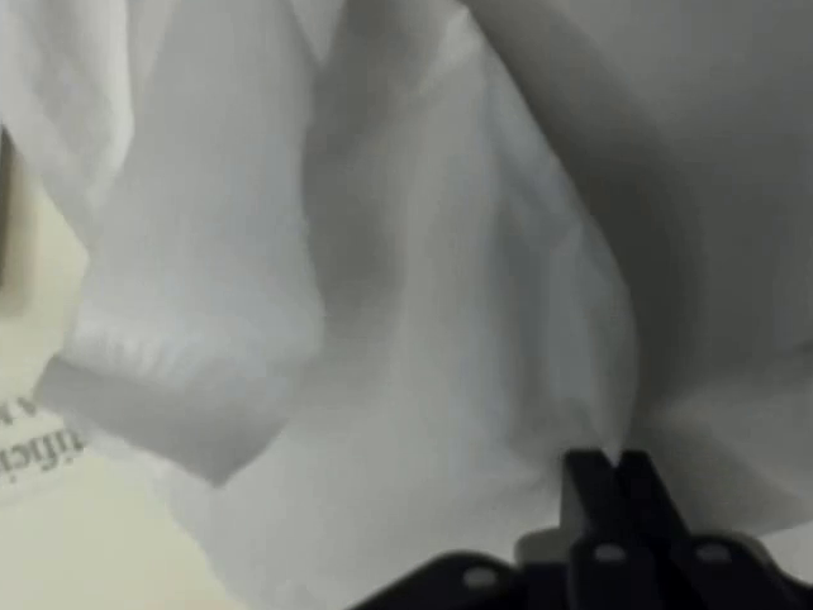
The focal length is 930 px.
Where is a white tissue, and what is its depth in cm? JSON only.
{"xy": [352, 339], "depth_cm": 17.2}
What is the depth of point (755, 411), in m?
0.197
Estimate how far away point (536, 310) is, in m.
0.167
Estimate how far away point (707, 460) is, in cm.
20.0
